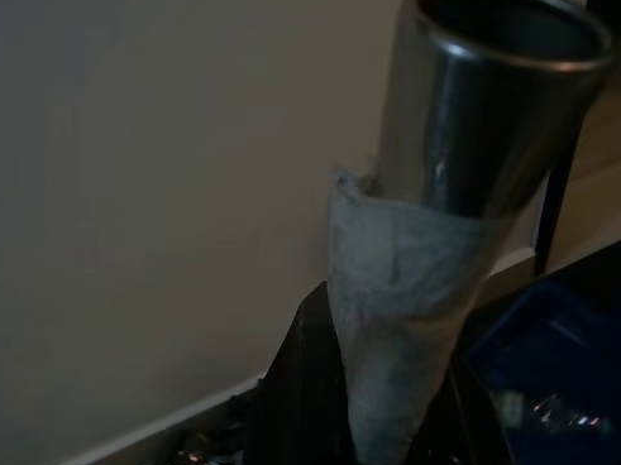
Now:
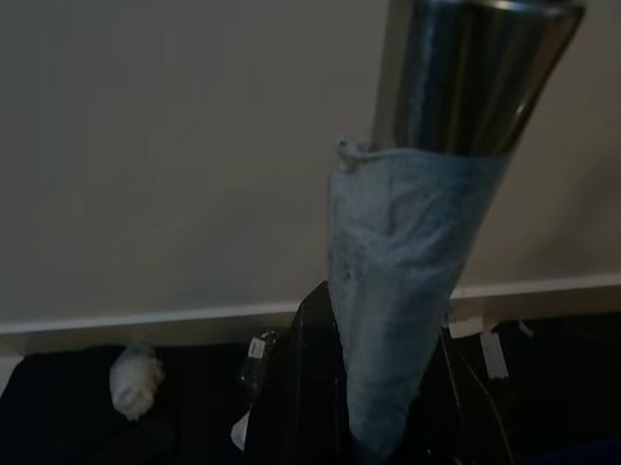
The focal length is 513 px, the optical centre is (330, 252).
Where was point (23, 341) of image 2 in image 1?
out of view
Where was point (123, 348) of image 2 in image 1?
out of view
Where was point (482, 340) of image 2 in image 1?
hidden
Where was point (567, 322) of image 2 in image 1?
hidden
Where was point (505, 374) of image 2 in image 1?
hidden
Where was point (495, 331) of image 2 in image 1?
hidden
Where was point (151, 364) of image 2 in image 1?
out of view
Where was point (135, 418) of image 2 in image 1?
out of view
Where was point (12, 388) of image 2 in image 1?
out of view
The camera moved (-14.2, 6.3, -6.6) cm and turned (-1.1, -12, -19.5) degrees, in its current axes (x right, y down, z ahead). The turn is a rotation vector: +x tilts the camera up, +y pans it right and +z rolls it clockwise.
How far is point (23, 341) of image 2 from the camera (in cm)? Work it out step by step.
Match in image 1: out of view, so can't triangulate
Depth ≈ 79.7 cm
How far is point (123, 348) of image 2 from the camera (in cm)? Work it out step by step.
Match in image 1: out of view, so can't triangulate
Depth ≈ 81.4 cm
